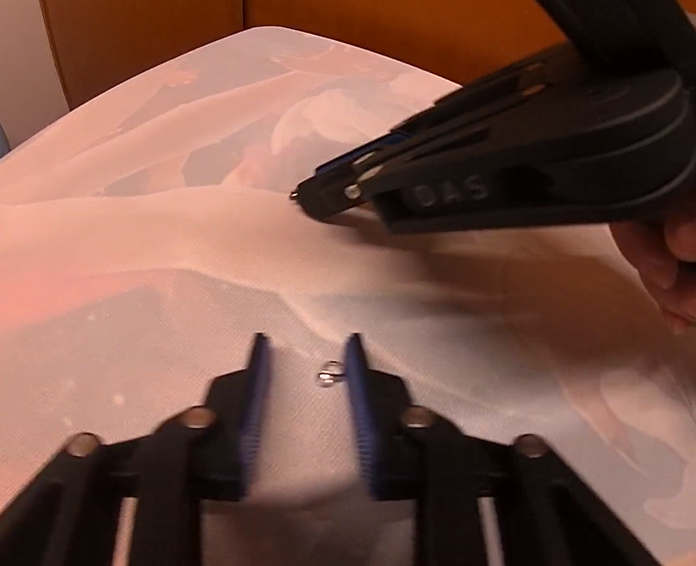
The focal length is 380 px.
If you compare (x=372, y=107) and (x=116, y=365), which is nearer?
(x=116, y=365)

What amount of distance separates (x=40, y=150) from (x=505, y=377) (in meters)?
0.290

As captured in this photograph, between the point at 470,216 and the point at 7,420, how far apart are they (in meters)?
0.168

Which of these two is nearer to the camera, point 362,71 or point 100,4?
point 362,71

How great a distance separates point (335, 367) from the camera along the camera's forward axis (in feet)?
0.431

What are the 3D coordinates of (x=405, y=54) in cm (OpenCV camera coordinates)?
(6.5, -23.4, 34.1)

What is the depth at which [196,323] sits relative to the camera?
133mm

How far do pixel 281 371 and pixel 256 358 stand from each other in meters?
0.018

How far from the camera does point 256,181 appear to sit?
0.590 feet

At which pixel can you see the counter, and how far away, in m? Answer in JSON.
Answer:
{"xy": [94, 281], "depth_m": 0.135}

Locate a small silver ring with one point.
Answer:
[330,374]

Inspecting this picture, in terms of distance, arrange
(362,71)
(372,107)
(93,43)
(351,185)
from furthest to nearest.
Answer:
1. (93,43)
2. (362,71)
3. (372,107)
4. (351,185)

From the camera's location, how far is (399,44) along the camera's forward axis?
33.5 centimetres

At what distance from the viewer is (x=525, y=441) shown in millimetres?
75

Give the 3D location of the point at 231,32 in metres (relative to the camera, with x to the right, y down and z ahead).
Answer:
(-0.145, -0.325, 0.399)

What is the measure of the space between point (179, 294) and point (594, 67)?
0.507 feet

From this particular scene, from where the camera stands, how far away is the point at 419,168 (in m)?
0.079

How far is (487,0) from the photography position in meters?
0.261

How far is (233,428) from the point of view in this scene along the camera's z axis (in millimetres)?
80
